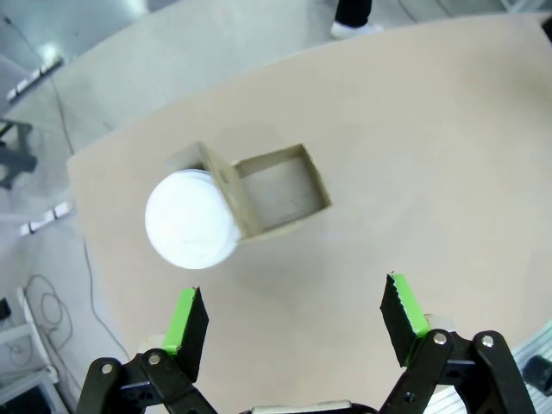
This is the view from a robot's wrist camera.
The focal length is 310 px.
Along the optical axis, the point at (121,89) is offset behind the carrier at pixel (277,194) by 999 mm.
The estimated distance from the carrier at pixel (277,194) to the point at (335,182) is 87 mm.
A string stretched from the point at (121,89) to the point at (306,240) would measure 1504 mm.
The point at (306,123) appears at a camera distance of 455 mm.
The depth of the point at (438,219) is 434 mm.
